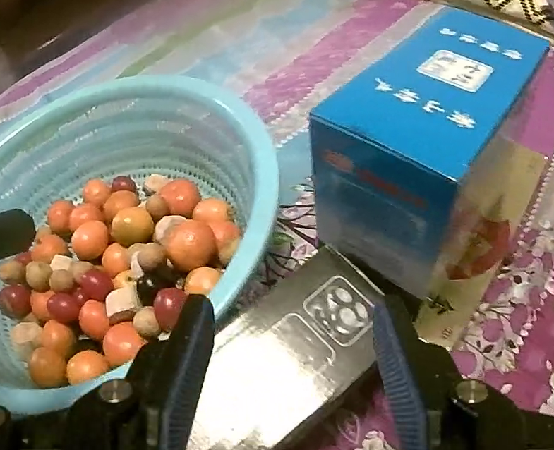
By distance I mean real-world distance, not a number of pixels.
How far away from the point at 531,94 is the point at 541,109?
282 millimetres

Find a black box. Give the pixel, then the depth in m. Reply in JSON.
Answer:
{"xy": [286, 369], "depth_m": 0.222}

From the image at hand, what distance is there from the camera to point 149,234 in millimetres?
377

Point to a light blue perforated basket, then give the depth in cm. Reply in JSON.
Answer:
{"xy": [224, 137], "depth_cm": 38.8}

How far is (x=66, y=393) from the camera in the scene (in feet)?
0.722

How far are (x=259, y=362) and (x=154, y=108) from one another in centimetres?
30.3

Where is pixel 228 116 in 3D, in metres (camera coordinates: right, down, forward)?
(-0.042, -0.093, 0.365)

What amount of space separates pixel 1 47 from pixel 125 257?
1324 millimetres

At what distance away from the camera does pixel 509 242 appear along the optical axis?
32.4 centimetres

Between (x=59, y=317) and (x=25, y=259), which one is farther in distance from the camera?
(x=25, y=259)

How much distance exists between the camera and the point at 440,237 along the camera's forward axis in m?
0.200

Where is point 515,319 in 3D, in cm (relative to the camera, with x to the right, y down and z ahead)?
(18.7, 7.6, 29.9)

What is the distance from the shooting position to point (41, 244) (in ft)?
1.295

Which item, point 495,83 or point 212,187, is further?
point 212,187

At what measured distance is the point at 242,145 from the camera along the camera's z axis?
1.155ft

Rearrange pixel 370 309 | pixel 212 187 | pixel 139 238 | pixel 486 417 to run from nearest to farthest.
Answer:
pixel 486 417, pixel 370 309, pixel 139 238, pixel 212 187

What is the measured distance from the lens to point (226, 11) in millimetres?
705

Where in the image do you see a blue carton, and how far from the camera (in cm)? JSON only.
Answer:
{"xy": [421, 151], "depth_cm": 18.2}

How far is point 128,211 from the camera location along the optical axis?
376 mm

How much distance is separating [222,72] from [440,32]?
1.298 ft
